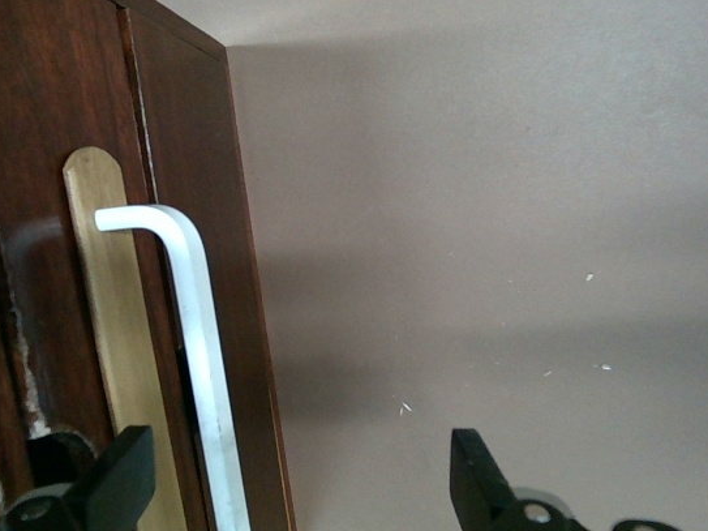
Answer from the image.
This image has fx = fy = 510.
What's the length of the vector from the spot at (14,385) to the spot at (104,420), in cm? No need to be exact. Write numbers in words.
four centimetres

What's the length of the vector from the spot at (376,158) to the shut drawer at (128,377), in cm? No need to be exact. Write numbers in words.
nineteen centimetres

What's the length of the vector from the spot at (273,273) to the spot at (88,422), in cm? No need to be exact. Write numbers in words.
eighteen centimetres

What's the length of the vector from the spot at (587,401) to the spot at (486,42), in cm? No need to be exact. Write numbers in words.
twenty-two centimetres

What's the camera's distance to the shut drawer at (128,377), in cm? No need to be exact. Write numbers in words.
seventeen centimetres

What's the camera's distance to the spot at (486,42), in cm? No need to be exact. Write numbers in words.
twenty-eight centimetres

